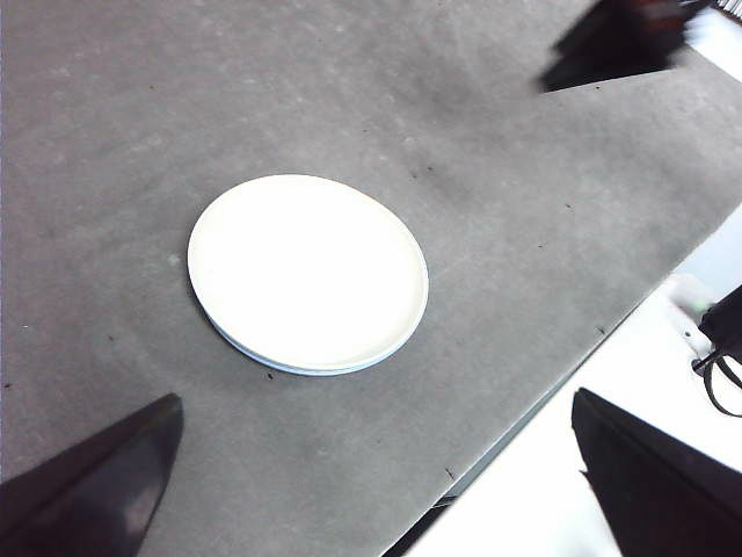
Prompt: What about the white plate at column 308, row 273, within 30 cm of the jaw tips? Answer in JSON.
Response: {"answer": false}

